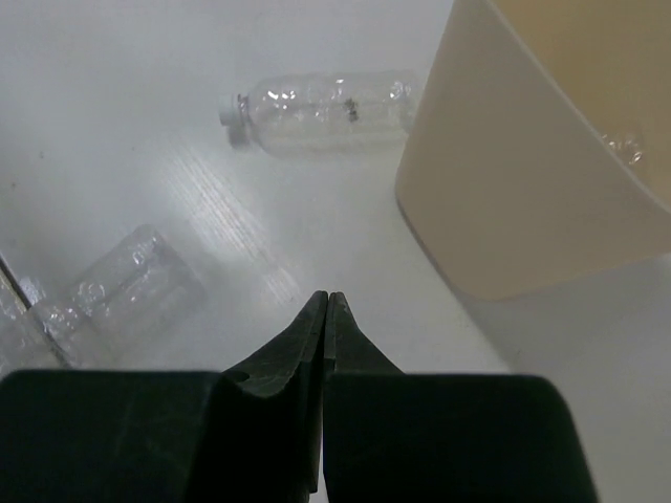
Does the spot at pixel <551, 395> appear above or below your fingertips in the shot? Below
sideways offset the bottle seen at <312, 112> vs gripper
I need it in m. Left 0.033 meters
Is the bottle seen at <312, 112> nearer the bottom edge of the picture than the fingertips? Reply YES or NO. NO
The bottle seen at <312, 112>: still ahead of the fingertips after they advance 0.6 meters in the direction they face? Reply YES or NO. NO
